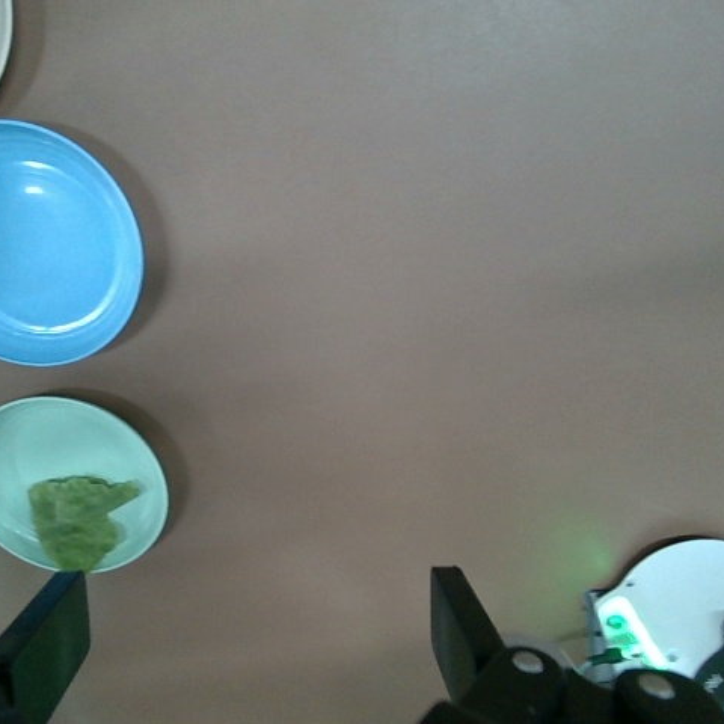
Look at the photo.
1. Would translating the empty blue plate seen at 24,243 in the image's +x direction increase its horizontal distance from the gripper? Write 1 for yes and 0 for no.
0
2. In the image, to move the empty blue plate seen at 24,243 to the dark green lettuce seen at 79,521, is the direction down or up?
down
3. Tell me: right or left, which way does the dark green lettuce seen at 79,521 have to move to be centred across the width of the photo?
right
